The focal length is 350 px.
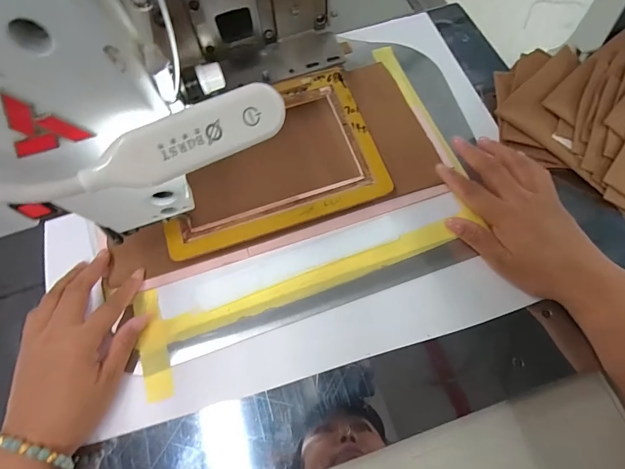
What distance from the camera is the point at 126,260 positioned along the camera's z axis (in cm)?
35.6

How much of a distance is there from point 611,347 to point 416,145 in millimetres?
251

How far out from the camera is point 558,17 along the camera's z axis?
0.488 m

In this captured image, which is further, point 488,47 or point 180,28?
point 488,47

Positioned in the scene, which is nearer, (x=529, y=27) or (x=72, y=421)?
(x=72, y=421)

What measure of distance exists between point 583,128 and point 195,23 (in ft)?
1.383

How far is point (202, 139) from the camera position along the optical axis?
18.1 centimetres

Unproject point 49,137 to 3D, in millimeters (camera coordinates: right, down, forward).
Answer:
(-127, -47, 169)

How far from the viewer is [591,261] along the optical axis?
0.286 meters

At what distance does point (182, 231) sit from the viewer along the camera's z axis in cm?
34.4

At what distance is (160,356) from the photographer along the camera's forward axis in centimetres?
31.2

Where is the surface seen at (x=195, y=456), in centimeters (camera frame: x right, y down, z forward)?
(-9.6, 18.2, 28.7)

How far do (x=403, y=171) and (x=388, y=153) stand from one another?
28 millimetres

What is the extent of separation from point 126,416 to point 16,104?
0.844 ft

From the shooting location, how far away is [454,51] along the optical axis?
43.9 centimetres

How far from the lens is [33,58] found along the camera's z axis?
142 mm

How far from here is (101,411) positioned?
0.291 meters

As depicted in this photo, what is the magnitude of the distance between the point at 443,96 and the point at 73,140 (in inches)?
15.32

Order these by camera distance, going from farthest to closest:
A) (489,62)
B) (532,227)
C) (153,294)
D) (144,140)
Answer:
(489,62)
(153,294)
(532,227)
(144,140)

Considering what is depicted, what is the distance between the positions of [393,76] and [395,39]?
0.204 ft

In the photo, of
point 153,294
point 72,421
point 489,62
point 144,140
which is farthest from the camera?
point 489,62

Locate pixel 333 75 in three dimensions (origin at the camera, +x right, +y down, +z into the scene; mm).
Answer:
(24, -183, 403)
